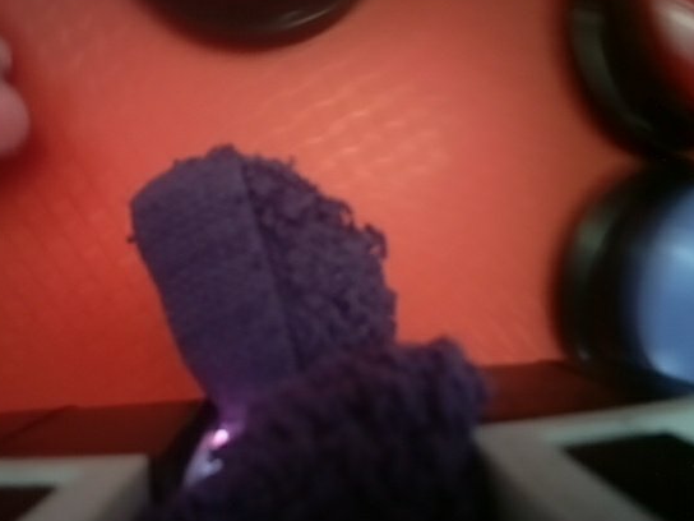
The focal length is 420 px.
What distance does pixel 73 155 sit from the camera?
12.3 centimetres

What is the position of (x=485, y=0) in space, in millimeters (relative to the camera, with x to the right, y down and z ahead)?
(47, -87, 143)

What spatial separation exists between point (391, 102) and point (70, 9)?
4.13 inches

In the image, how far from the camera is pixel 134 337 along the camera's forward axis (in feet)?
0.431

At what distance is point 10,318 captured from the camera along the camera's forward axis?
0.407 ft

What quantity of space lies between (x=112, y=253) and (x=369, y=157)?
0.089 metres

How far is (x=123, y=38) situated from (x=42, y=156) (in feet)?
0.146

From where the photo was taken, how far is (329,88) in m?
0.136

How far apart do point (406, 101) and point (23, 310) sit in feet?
0.470

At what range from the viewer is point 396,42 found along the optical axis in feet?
0.455

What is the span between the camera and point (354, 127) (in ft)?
0.455

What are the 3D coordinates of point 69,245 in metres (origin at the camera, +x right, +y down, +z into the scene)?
(-0.088, -0.005, 0.125)

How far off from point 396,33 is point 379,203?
2.17 inches

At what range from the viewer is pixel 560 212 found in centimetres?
15.5

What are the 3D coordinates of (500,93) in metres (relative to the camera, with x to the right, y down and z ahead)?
(0.052, -0.057, 0.147)

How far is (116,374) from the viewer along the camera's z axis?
5.17 inches

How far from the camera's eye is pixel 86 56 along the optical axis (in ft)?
0.397
